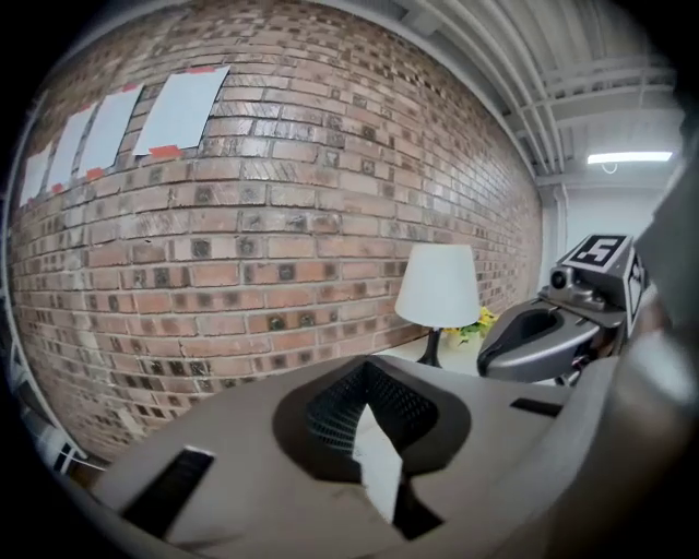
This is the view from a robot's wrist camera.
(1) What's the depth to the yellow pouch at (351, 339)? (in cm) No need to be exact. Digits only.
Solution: not in this picture
(2) Any lamp in view? Write 1 for yes and 0 for no.
Solution: 1
